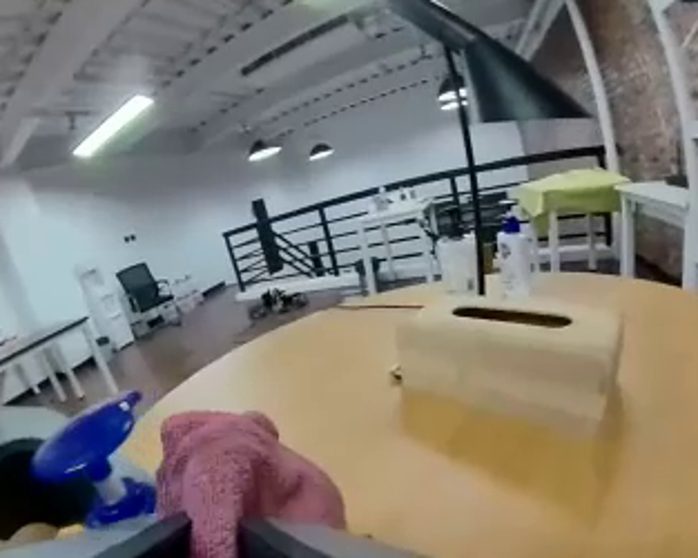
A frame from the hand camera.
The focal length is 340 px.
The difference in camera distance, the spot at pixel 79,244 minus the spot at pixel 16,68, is 1.5 m.
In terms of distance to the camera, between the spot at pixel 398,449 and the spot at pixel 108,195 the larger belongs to the spot at pixel 108,195.
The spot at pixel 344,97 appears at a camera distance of 5.5 m.
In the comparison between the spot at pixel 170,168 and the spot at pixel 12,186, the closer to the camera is the spot at pixel 12,186.
